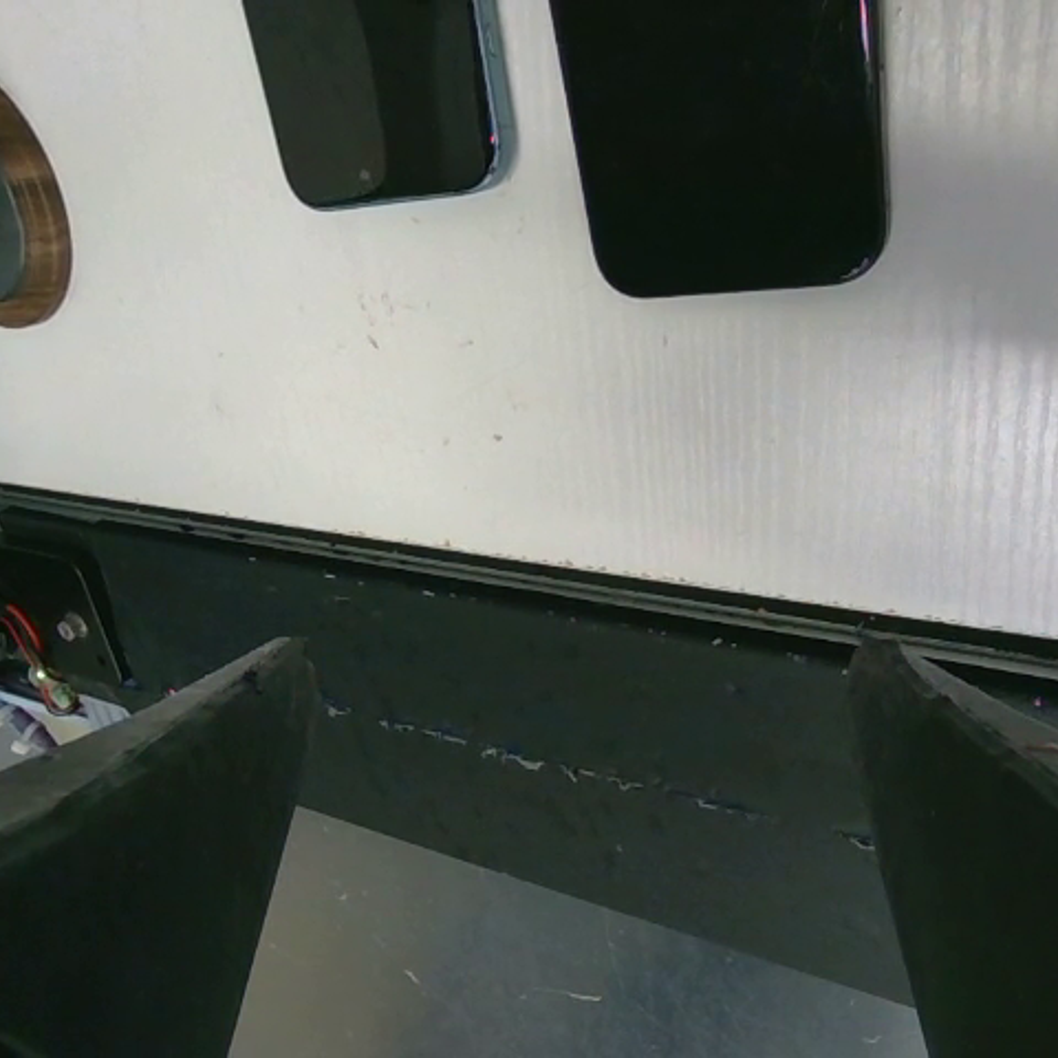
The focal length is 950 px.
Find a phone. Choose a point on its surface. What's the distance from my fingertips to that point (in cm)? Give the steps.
Where the fingertips would meet: at (584, 652), depth ≈ 14.9 cm
Phone: at (724, 89), depth ≈ 20.7 cm
Ahead = object depth − fingertip depth = 20.7 − 14.9 = 5.8 cm
Right of the fingertips ≈ 3.0 cm
Down from the fingertips ≈ -11.6 cm
Total distance = √(ahead² + right² + down²) = √(5.8² + 3.0² + (-11.6)²) = 13.3 cm
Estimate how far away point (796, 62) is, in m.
0.199
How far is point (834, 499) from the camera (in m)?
0.246
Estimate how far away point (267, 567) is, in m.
0.366
